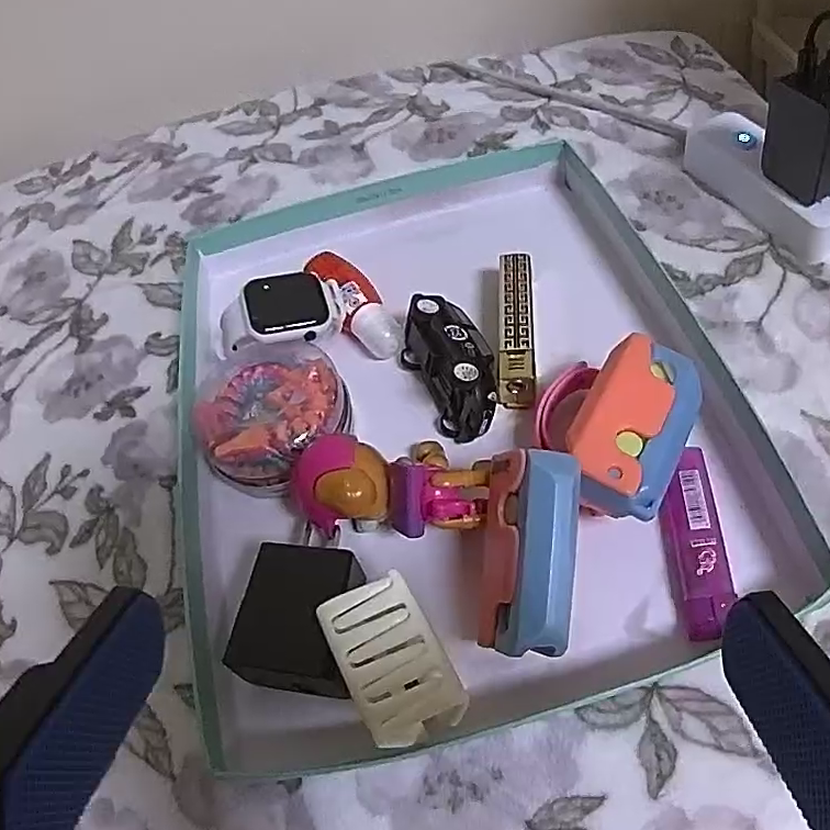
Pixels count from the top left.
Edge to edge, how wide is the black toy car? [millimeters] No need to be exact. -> 33 mm.
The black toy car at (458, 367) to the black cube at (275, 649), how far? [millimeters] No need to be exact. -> 131 mm.
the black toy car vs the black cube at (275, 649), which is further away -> The black toy car.
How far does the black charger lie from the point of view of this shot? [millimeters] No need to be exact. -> 294 mm.
